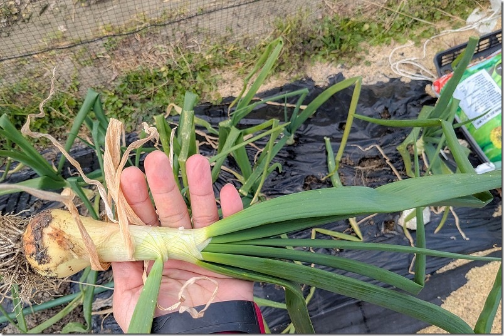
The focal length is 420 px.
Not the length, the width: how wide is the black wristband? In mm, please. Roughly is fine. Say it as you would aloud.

Twenty-eight millimetres

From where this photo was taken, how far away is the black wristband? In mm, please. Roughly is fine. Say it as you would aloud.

Four hundred seven millimetres

